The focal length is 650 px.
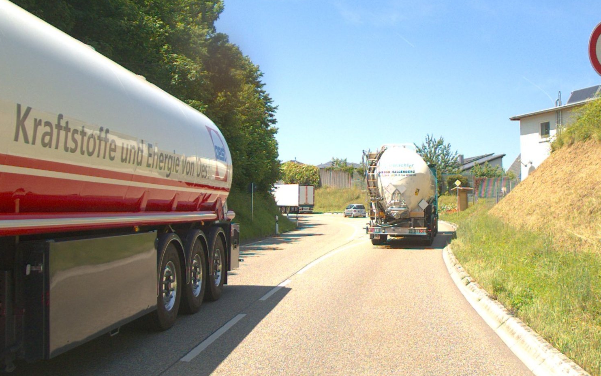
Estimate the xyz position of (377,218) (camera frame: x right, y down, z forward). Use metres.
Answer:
(2.94, 1.09, 24.86)

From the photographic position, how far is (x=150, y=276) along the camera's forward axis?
24.0 feet

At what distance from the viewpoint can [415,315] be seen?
925cm

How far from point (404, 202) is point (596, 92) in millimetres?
10537

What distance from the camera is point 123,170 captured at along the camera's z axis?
6915 millimetres

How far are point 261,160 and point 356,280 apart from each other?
3208 cm

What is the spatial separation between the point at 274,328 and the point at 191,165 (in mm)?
2548

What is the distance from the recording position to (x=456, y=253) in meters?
18.5

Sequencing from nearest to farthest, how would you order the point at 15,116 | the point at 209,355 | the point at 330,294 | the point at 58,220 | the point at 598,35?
1. the point at 15,116
2. the point at 58,220
3. the point at 598,35
4. the point at 209,355
5. the point at 330,294

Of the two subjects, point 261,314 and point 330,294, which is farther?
point 330,294

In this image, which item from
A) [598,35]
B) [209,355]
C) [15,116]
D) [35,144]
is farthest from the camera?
[209,355]

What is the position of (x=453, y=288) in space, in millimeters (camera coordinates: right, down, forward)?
(2916, 1816, 12269)

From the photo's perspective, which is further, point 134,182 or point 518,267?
point 518,267

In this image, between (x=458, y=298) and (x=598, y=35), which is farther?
(x=458, y=298)

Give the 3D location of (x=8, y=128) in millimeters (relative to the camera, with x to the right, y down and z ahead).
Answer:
(-2030, -395, 4710)

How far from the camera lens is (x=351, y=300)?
10873 mm

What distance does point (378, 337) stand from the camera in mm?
7571

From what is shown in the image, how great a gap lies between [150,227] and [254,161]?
1484 inches

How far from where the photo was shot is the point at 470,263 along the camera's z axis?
1431 centimetres

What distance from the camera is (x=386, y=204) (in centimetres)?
2449

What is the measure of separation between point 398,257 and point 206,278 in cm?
1108

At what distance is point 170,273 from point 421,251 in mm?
16553

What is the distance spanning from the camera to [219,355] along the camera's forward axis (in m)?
6.91
